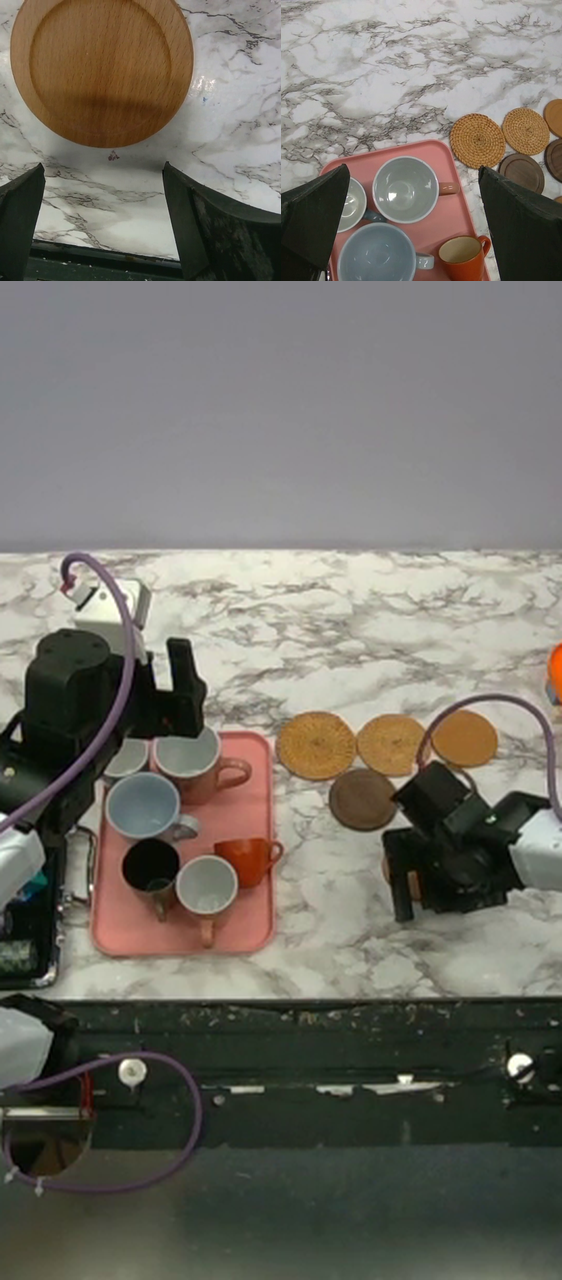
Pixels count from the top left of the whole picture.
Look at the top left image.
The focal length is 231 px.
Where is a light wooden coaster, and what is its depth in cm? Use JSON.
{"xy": [101, 67], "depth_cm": 11.3}
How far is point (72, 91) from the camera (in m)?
0.12
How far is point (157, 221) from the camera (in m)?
0.18
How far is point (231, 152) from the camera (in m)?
0.14
